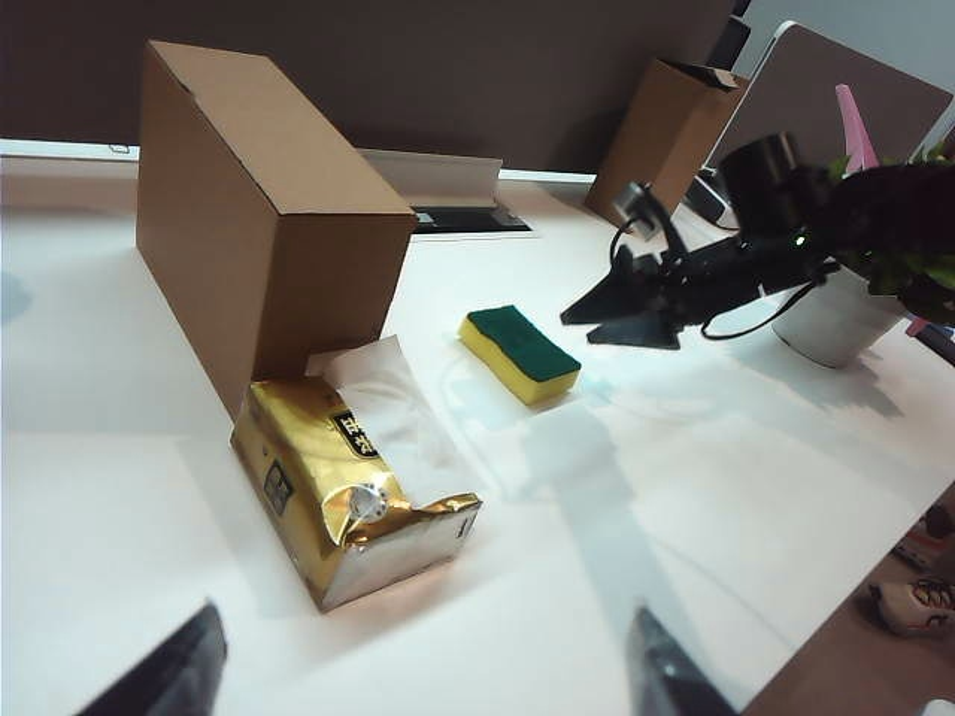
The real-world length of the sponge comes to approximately 11.5 centimetres.
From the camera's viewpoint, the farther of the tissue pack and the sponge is the sponge.
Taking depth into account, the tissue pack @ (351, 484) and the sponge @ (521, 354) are 27.2 centimetres apart.
